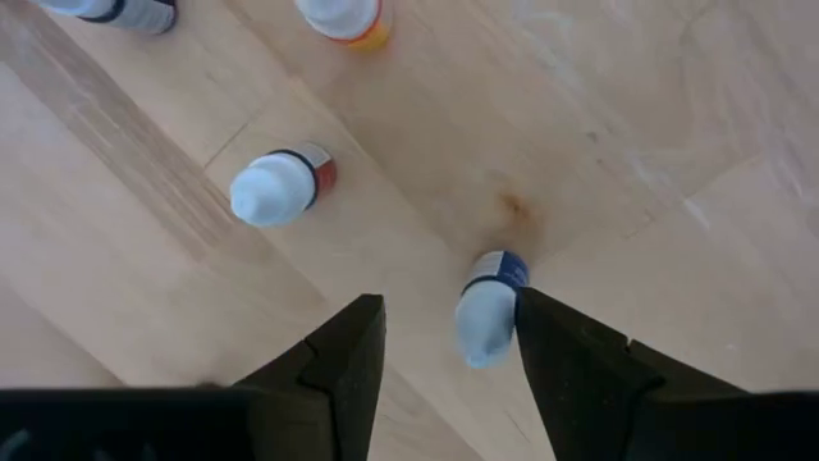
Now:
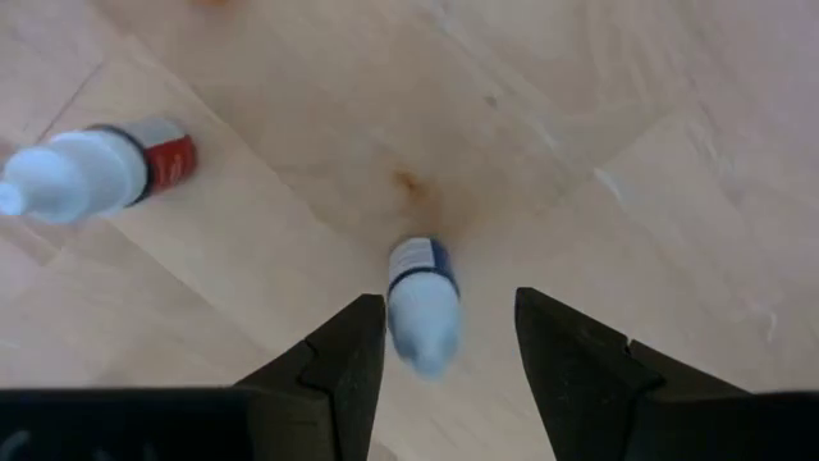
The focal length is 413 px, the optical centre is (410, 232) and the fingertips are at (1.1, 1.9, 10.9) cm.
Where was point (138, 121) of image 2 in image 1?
[299, 146]
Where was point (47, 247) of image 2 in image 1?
[204, 246]
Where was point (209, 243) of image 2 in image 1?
[336, 249]
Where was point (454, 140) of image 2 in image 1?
[557, 169]
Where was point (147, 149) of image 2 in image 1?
[315, 169]
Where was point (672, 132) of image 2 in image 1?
[758, 169]
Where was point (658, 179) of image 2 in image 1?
[742, 210]
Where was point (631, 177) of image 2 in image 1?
[717, 207]
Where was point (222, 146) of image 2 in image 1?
[357, 168]
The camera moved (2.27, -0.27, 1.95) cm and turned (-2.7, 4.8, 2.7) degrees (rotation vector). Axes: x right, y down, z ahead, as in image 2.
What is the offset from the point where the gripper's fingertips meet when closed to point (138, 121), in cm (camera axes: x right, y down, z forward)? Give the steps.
In image 1: (299, 146)
Lens distortion: small
Corrected for the turn = (299, 146) rotated by (2.7, -4.8, -2.7) degrees = (255, 129)
Parallax in x = 255 - 138 = 117 px
Pixels from centre = 255 - 410 = -155 px
Depth = (focal length * move right - pixels from centre * move ahead) / parallax = (413 * 2.27 - (-155) * 1.95) / 117 = (937.51 - (-302.25)) / 117 = 1239.76 / 117 = 10.6 cm
Right of the camera = (x - centre x) * depth / focal length = (138 - 410) * 10.6 / 413 = -7.0 cm
Down from the camera = (y - centre y) * depth / focal length = (121 - 232) * 10.6 / 413 = -2.8 cm
From the fingertips = (right, down, depth) - fingertips = (-7.0, -2.8, 10.6) - (1.1, 1.9, 10.9) = (-8.1, -4.7, -0.3) cm
Between the fingers? no
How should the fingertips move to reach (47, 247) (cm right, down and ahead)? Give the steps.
In image 1: (204, 246)
Lens distortion: small
Corrected for the turn = (204, 246) rotated by (2.7, -4.8, -2.7) degrees = (160, 238)
Parallax in x = 160 - 47 = 113 px
Pixels from centre = 160 - 410 = -250 px
Depth = (focal length * move right - pixels from centre * move ahead) / parallax = (413 * 2.27 - (-250) * 1.95) / 113 = (937.51 - (-487.5)) / 113 = 1425.01 / 113 = 12.6 cm
Right of the camera = (x - centre x) * depth / focal length = (47 - 410) * 12.6 / 413 = -11.1 cm
Down from the camera = (y - centre y) * depth / focal length = (247 - 232) * 12.6 / 413 = 0.5 cm
From the fingertips = (right, down, depth) - fingertips = (-11.1, 0.5, 12.6) - (1.1, 1.9, 10.9) = (-12.2, -1.4, 1.7) cm
Between the fingers? no
